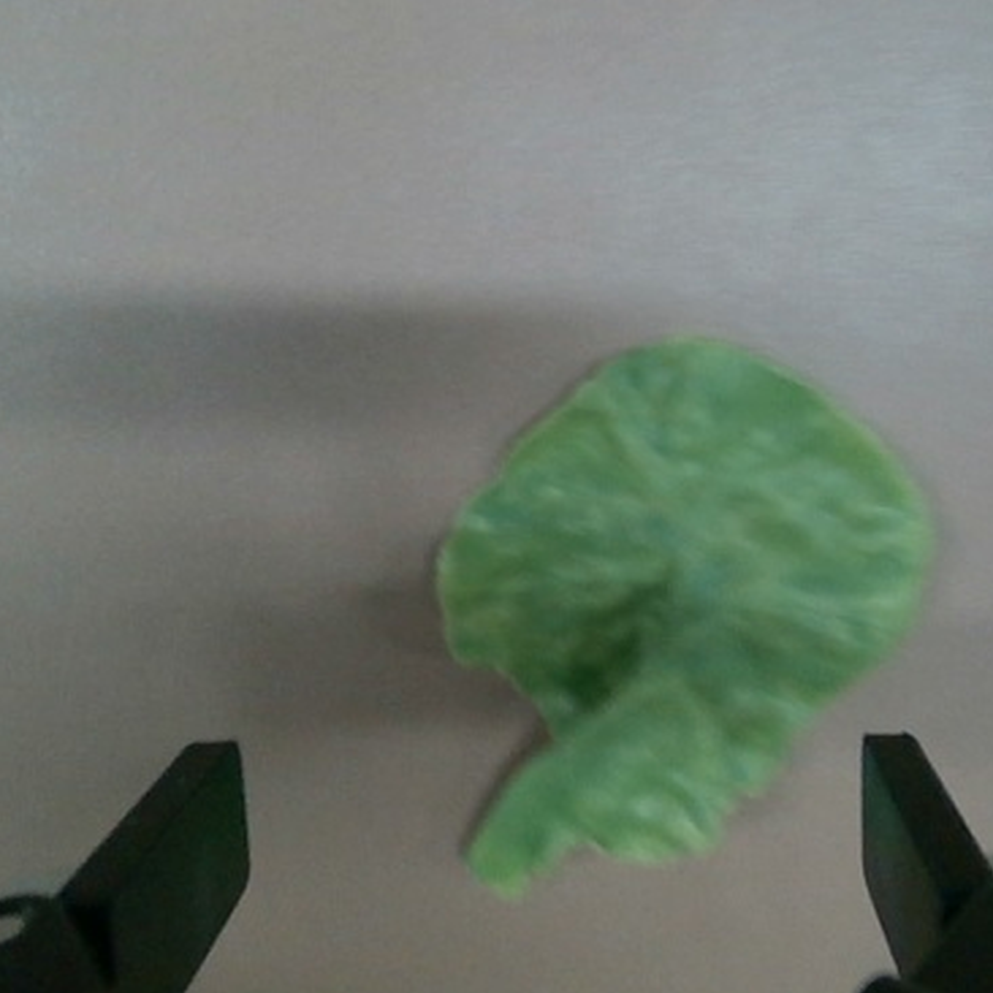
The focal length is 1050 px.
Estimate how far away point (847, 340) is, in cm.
24.8
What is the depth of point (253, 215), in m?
0.246
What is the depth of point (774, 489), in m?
0.248
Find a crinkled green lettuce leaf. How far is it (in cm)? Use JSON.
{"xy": [693, 554], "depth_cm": 24.8}
